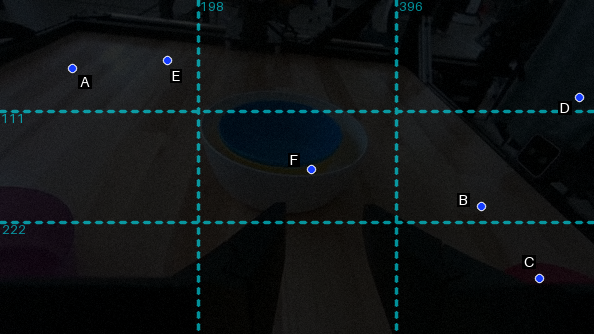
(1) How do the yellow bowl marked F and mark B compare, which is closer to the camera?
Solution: The yellow bowl marked F.
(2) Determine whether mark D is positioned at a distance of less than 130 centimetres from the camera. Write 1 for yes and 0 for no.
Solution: 0
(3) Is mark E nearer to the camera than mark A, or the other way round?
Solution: Mark A.
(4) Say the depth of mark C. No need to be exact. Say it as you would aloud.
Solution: Twenty-one centimetres.
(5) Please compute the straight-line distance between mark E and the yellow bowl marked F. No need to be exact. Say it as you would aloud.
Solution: Forty-seven centimetres.
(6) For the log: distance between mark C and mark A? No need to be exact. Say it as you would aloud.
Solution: Sixty-seven centimetres.
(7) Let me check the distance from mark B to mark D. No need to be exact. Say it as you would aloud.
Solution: Two hundred ten centimetres.
